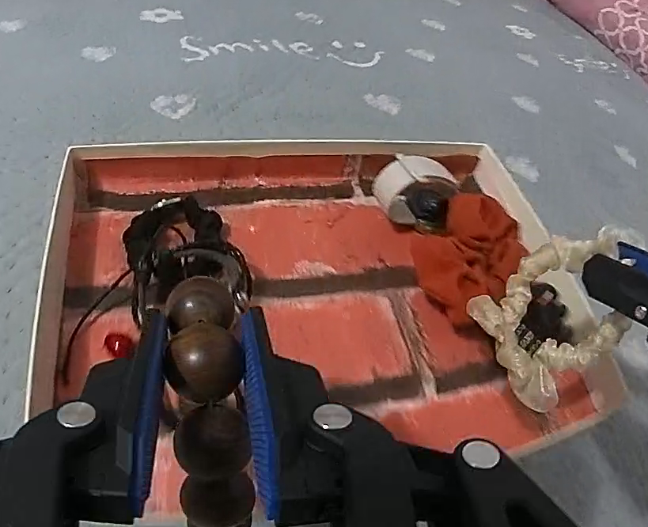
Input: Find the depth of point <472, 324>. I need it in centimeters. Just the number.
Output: 30.8
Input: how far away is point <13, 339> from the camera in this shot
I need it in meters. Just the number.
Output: 0.230
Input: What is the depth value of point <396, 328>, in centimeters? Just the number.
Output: 29.4
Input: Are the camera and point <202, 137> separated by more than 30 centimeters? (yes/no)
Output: Yes
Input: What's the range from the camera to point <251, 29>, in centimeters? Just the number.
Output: 52.7
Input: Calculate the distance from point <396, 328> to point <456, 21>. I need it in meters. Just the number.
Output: 0.591
